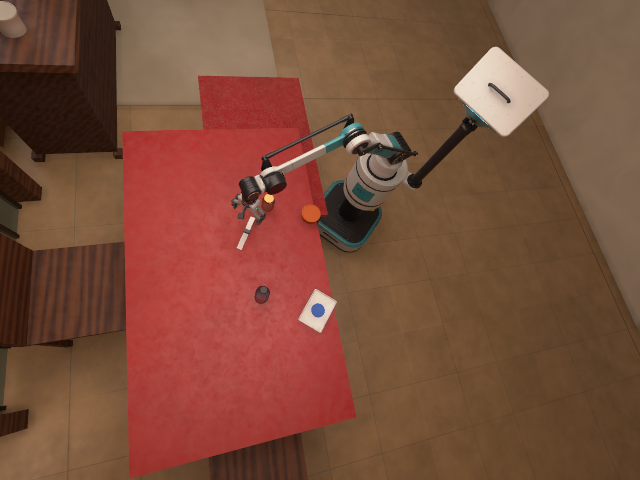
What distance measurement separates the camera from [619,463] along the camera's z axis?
8.438ft

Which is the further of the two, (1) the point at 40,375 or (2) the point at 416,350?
(2) the point at 416,350

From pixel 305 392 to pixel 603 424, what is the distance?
8.703 ft

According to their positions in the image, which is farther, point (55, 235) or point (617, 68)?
point (617, 68)

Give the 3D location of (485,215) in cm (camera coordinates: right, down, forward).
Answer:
(151.4, -22.4, 308.5)

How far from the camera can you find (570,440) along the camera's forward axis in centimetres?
254.6

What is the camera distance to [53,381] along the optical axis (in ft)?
6.450

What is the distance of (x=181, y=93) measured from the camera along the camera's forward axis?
278.9 centimetres

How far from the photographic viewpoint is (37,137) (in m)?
2.180

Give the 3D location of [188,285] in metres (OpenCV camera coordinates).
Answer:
(-0.621, 0.215, 1.594)

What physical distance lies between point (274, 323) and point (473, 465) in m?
1.864

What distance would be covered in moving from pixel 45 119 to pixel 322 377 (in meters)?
2.227

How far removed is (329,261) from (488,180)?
1.825 m

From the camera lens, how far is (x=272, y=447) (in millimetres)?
1709

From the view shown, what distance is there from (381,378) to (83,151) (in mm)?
2655

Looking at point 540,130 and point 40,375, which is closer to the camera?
point 40,375

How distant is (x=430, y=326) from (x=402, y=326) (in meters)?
0.234

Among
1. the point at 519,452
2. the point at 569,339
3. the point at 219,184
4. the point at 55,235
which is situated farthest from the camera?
the point at 569,339

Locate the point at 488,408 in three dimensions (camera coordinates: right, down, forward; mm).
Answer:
(1243, 1243, 2488)

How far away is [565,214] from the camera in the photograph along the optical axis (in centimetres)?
331.0

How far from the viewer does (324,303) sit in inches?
67.16

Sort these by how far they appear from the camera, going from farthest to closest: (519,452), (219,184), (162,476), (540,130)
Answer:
1. (540,130)
2. (519,452)
3. (162,476)
4. (219,184)

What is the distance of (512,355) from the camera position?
8.776ft
